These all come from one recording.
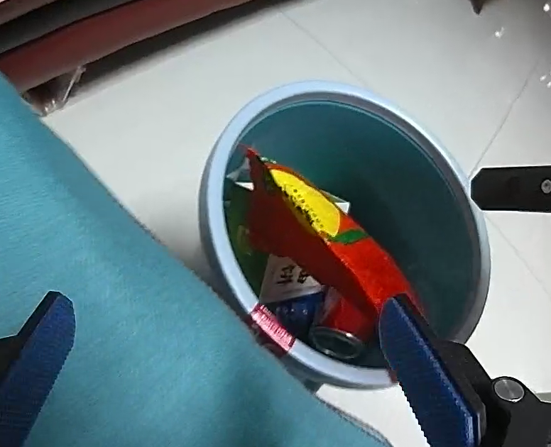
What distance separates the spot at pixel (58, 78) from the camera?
67.3 cm
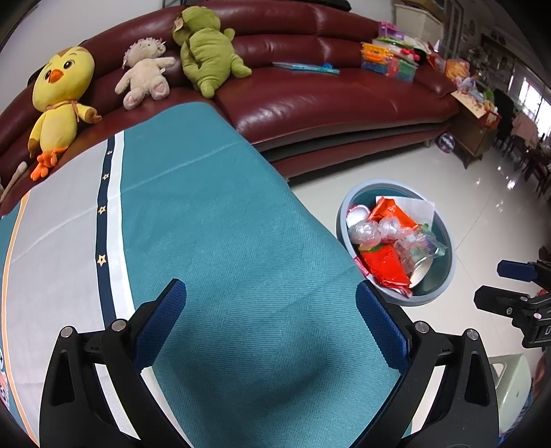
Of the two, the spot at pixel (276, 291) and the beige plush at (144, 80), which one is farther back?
the beige plush at (144, 80)
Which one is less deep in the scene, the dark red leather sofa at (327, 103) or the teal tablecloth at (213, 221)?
the teal tablecloth
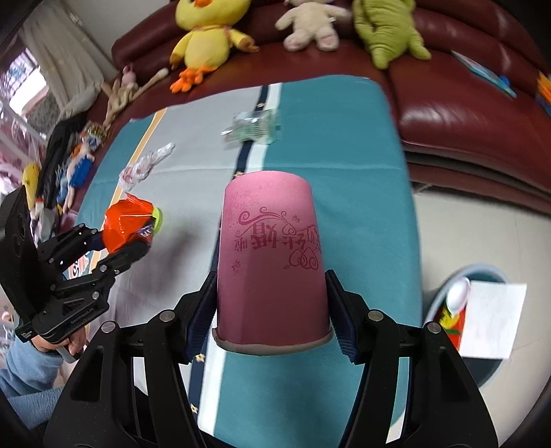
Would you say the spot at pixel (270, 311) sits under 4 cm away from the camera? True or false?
false
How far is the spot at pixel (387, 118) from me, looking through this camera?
28.4 cm
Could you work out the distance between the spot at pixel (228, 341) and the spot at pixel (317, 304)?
4.3 cm
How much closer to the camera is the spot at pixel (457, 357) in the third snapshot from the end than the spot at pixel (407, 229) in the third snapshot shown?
13.0 cm
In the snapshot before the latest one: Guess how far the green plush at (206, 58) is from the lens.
58.9 cm
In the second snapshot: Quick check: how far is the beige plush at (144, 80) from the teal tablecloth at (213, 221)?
79.9 cm
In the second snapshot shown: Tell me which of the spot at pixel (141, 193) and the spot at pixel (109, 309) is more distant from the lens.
the spot at pixel (141, 193)
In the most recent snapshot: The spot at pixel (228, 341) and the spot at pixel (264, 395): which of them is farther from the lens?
the spot at pixel (264, 395)
